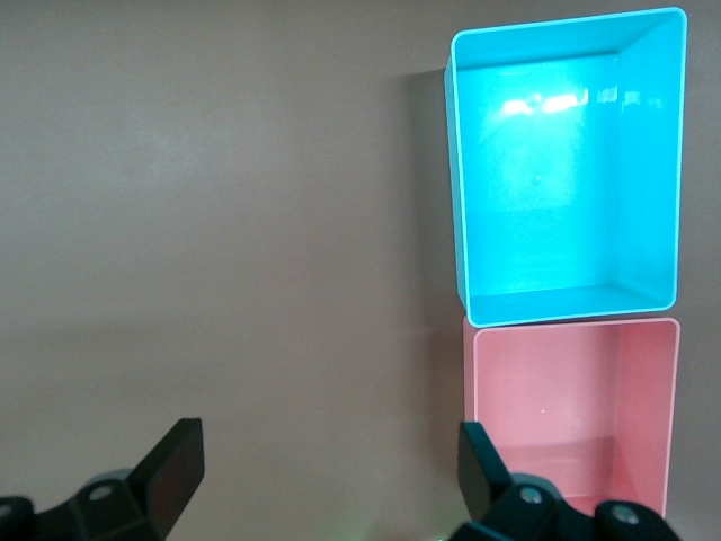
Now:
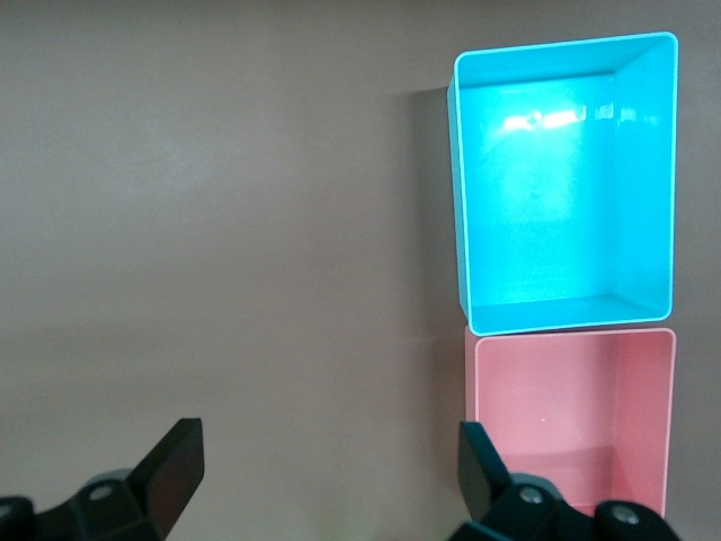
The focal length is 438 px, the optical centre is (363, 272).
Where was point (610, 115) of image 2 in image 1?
[613, 98]
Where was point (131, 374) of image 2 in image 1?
[123, 369]
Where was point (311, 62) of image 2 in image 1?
[302, 44]
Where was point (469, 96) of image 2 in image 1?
[467, 78]
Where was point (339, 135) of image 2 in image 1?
[332, 121]
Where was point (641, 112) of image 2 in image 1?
[646, 94]
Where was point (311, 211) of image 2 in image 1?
[304, 200]
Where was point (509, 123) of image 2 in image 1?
[509, 107]
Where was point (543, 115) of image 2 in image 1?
[544, 98]
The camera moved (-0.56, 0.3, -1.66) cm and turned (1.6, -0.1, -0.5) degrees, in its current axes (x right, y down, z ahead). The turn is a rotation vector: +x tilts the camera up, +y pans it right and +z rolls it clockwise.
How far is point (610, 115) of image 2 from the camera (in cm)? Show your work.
In image 1: (613, 98)
Lens distortion: small
With the camera's turn undone = (613, 98) rotated by (-1.6, 0.1, 0.5) degrees = (613, 114)
Parallax in x = 613 - 610 = 3 px, too small to triangulate
Depth: about 57.2 cm
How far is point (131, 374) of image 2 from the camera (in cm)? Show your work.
In image 1: (123, 369)
Lens distortion: small
With the camera's turn undone = (123, 369) rotated by (-1.6, 0.1, 0.5) degrees = (122, 380)
Parallax in x = 122 - 131 = -9 px, too small to triangulate
Depth: about 63.8 cm
